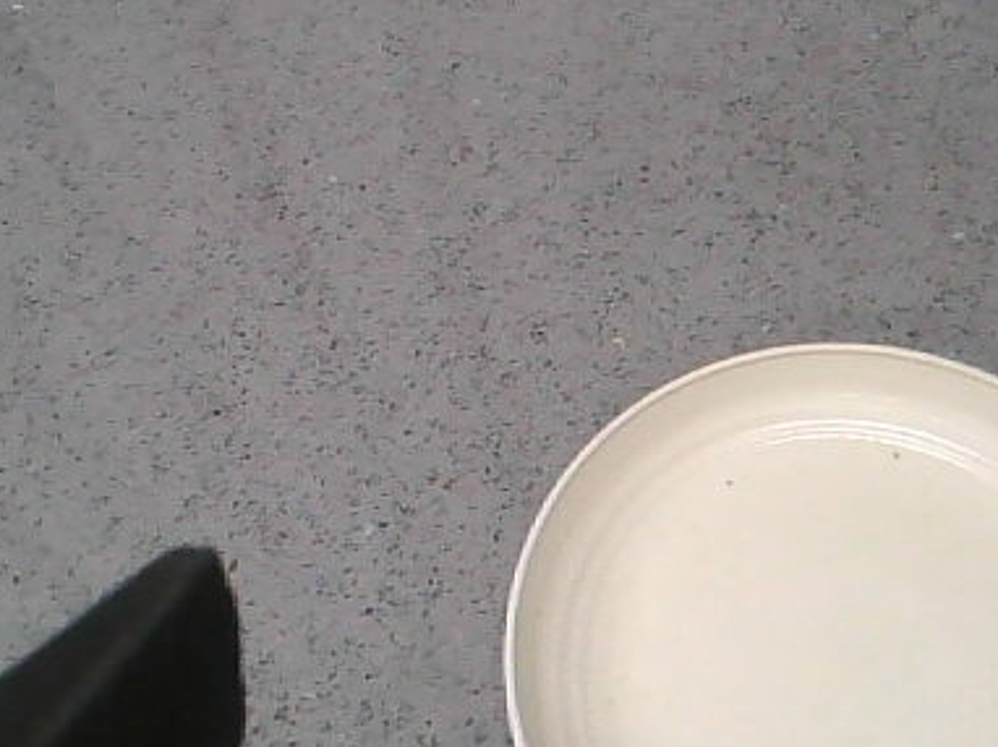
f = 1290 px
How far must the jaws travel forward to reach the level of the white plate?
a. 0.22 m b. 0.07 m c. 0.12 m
a
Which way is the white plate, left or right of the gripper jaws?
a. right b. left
a
